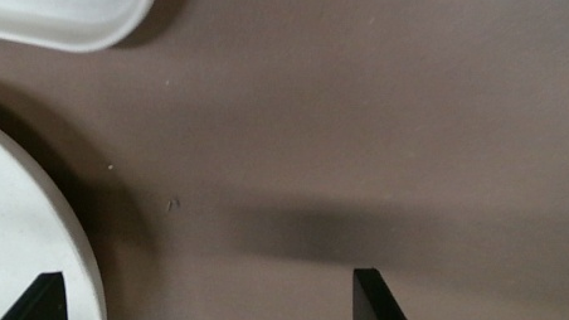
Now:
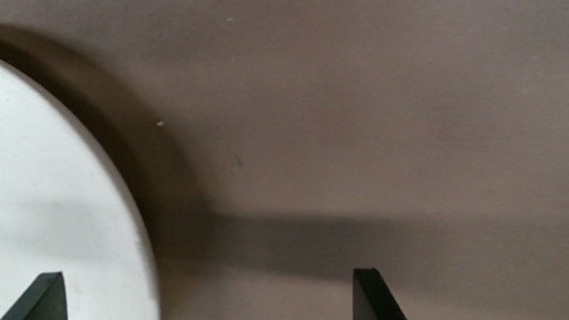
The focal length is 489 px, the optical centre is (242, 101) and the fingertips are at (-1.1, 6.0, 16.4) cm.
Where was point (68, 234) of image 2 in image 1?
[31, 257]
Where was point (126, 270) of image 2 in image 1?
[81, 290]
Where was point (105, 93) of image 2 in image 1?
[63, 140]
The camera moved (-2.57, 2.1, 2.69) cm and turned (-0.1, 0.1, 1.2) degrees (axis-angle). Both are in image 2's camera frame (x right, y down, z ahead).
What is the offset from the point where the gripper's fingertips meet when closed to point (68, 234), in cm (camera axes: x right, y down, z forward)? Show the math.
In image 1: (31, 257)
Lens distortion: small
Without the rotation = (31, 257) rotated by (0.1, -0.1, -1.2) degrees = (33, 261)
Disparity in x = 33 - 68 = -35 px
Pixels from centre = 33 - 242 = -209 px
Depth = (focal length * move right - pixels from centre * move ahead) / disparity = (489 * (-2.57) - (-209) * 2.69) / (-35) = (-1256.73 - (-562.21)) / (-35) = -694.52 / (-35) = 19.8 cm
Right of the camera = (x - centre x) * depth / focal length = (68 - 242) * 19.8 / 489 = -7.0 cm
Down from the camera = (y - centre y) * depth / focal length = (234 - 101) * 19.8 / 489 = 5.4 cm
From the fingertips = (right, down, depth) - fingertips = (-7.0, 5.4, 19.8) - (-1.1, 6.0, 16.4) = (-5.9, -0.6, 3.4) cm
Would the fingertips close on that exact spot? no
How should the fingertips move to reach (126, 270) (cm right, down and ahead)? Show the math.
In image 1: (81, 290)
Lens distortion: small
Without the rotation = (81, 290) rotated by (0.1, -0.1, -1.2) degrees = (84, 292)
Disparity in x = 84 - 126 = -42 px
Pixels from centre = 84 - 242 = -158 px
Depth = (focal length * move right - pixels from centre * move ahead) / disparity = (489 * (-2.57) - (-158) * 2.69) / (-42) = (-1256.73 - (-425.02)) / (-42) = -831.71 / (-42) = 19.8 cm
Right of the camera = (x - centre x) * depth / focal length = (126 - 242) * 19.8 / 489 = -4.7 cm
Down from the camera = (y - centre y) * depth / focal length = (270 - 101) * 19.8 / 489 = 6.8 cm
From the fingertips = (right, down, depth) - fingertips = (-4.7, 6.8, 19.8) - (-1.1, 6.0, 16.4) = (-3.6, 0.8, 3.4) cm
Would the fingertips close on that exact spot? no
